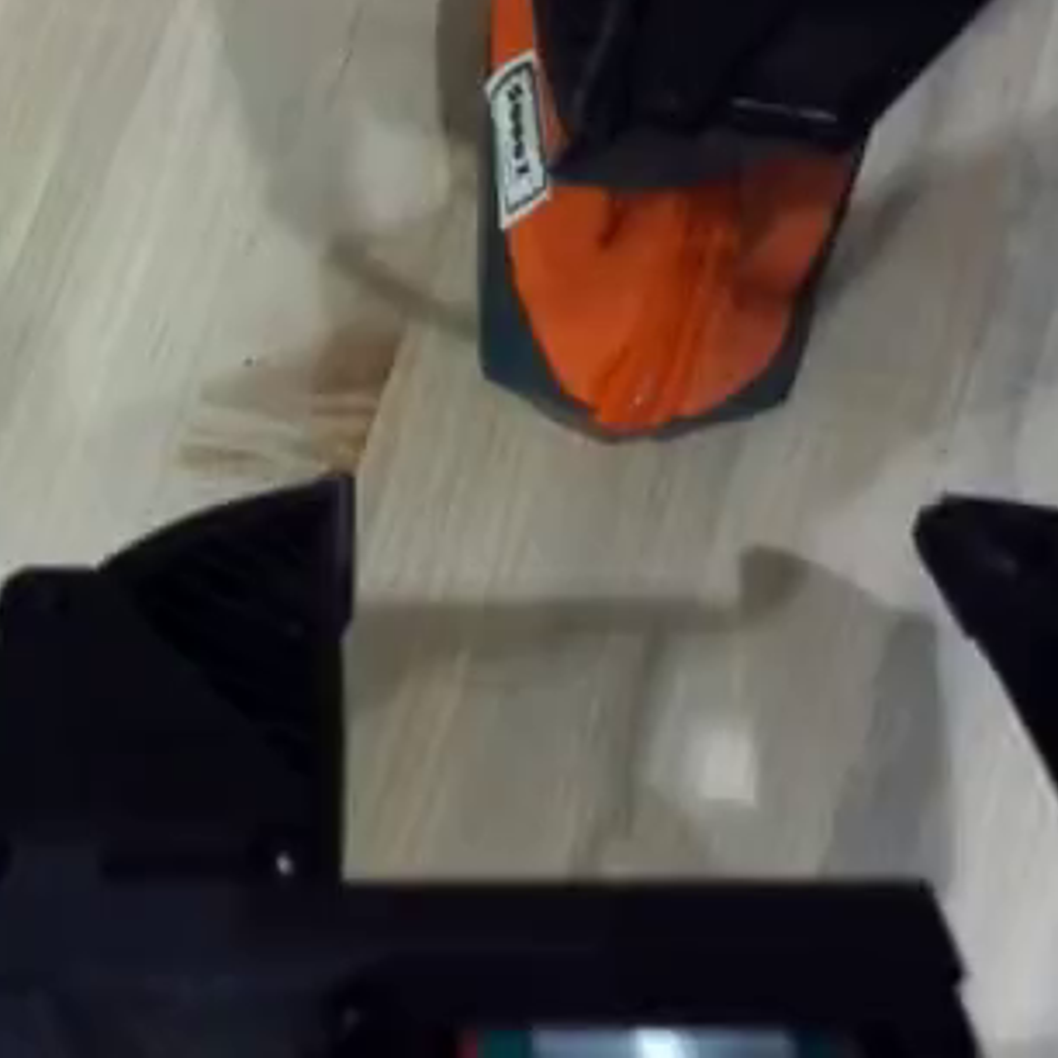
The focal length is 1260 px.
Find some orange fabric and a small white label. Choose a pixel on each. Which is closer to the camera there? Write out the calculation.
Orange fabric: pixel (662, 274), depth ≈ 26.3 cm
Small white label: pixel (516, 101), depth ≈ 29.5 cm
Compare the depths: 26.3 < 29.5
Closer: orange fabric
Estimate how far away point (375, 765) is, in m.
0.308
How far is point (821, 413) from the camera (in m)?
0.321
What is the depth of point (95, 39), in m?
0.353
